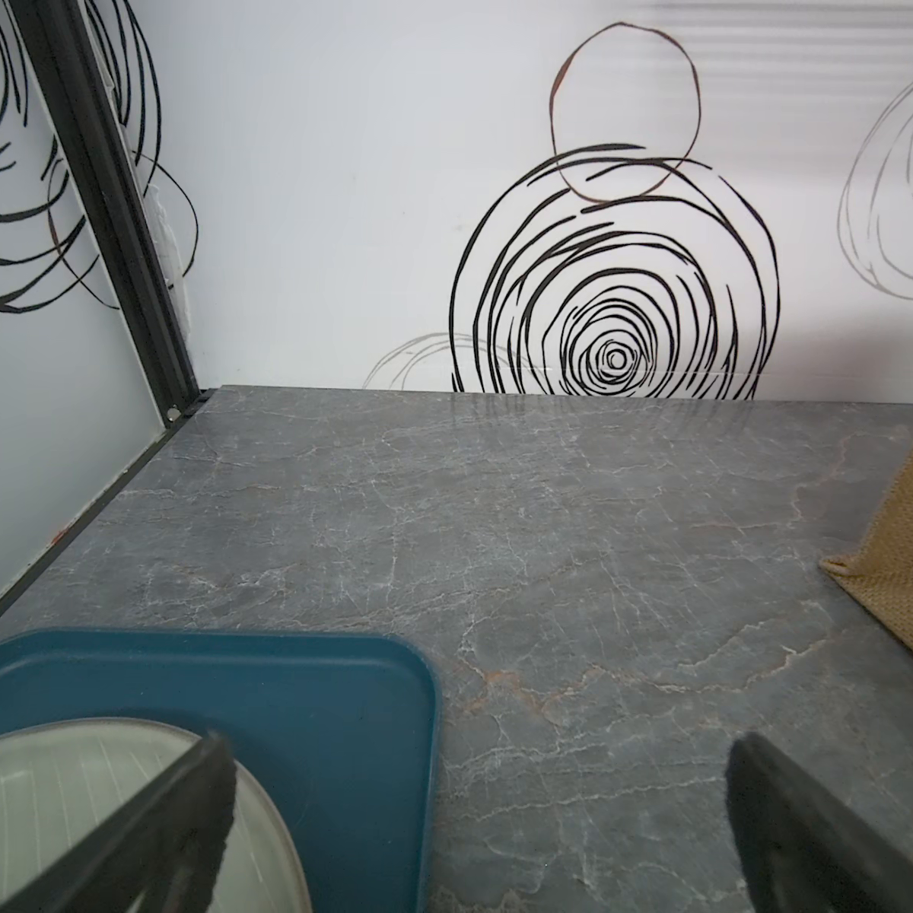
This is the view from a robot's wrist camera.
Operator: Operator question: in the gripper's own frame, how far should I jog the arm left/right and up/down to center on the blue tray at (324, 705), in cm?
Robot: left by 7.1cm, down by 10.6cm
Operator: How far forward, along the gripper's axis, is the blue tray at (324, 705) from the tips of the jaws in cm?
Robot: about 9.5cm
